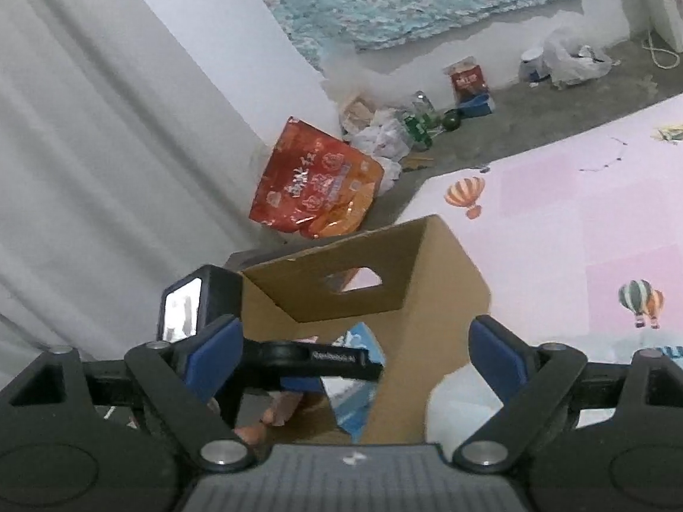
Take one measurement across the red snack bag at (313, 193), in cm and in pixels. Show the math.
Real span ≈ 40.9 cm
Edge pixels: (294, 232), (340, 140)
Span in pixels = √((340 - 294)² + (232 - 140)²) = 103 px
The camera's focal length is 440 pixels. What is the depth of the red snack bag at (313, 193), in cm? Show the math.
Distance from the camera = focal length · real span / span in pixels = 440 · 40.9 / 103 = 174.7 cm
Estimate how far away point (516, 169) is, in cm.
56.4
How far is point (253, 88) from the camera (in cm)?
188.4
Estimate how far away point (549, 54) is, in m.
1.539
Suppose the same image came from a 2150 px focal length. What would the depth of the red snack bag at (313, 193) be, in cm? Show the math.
Distance from the camera = focal length · real span / span in pixels = 2150 · 40.9 / 103 = 853.7 cm
